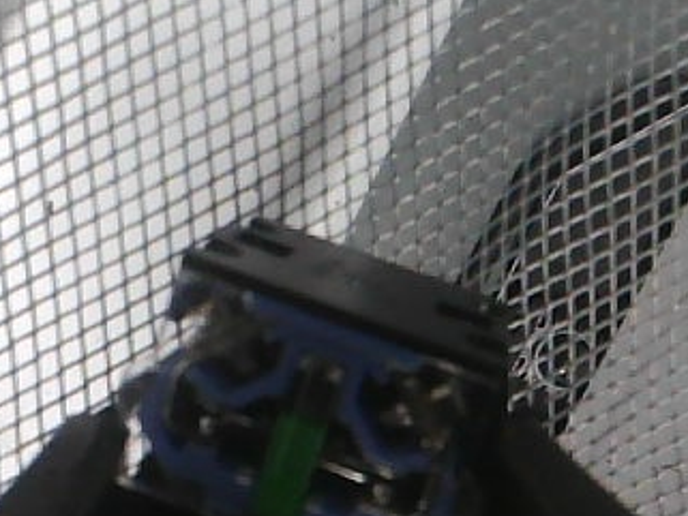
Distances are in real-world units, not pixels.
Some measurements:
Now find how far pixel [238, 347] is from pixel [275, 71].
Approximately 14.2 cm.
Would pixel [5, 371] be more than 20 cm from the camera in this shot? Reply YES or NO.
YES.
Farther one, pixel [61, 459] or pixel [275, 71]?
Pixel [275, 71].
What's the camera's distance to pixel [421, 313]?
Approximately 11.0 cm.
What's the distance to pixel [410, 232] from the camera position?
Approximately 25.7 cm.
